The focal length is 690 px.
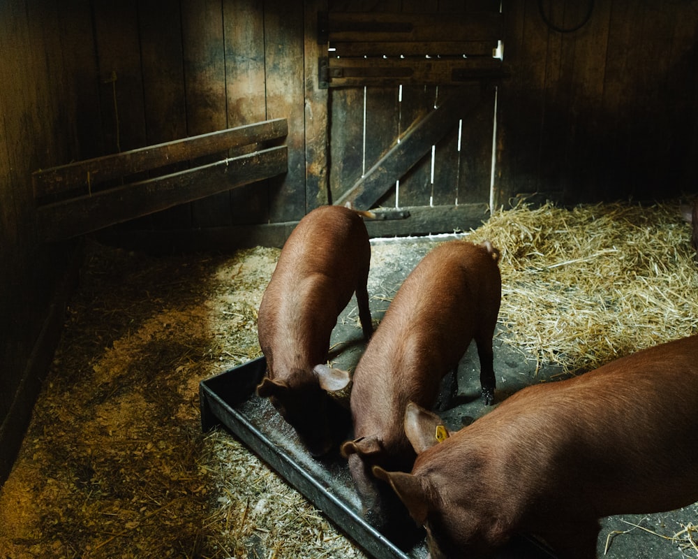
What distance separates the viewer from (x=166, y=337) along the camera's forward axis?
4.73m

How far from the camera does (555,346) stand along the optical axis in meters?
4.60

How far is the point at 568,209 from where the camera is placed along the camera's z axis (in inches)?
278

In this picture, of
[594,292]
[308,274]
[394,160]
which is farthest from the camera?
[394,160]

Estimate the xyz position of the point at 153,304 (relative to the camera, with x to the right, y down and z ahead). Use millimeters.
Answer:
(-1463, 186, 5172)

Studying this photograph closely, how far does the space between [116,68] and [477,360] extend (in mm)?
3653

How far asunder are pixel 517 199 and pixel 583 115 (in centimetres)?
105

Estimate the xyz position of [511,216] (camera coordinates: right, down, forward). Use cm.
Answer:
(155, -60, 654)

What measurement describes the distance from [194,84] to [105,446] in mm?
3325

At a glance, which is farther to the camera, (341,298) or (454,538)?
(341,298)

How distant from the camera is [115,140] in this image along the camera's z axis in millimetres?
5703

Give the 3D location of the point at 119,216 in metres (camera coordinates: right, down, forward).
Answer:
(-1.72, -0.47, 5.15)

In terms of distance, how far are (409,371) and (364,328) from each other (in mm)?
1657

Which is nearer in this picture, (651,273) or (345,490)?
(345,490)

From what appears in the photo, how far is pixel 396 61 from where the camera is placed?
20.5 ft

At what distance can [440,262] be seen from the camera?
12.4ft

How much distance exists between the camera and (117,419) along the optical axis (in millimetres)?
3869

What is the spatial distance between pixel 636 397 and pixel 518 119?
469cm

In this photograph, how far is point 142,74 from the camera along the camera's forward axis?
5.65 meters

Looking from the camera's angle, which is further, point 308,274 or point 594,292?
point 594,292

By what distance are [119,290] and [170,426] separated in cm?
186

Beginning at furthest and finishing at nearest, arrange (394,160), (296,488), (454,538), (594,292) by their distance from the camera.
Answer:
(394,160) → (594,292) → (296,488) → (454,538)

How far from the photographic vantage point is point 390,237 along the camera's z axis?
6.85m
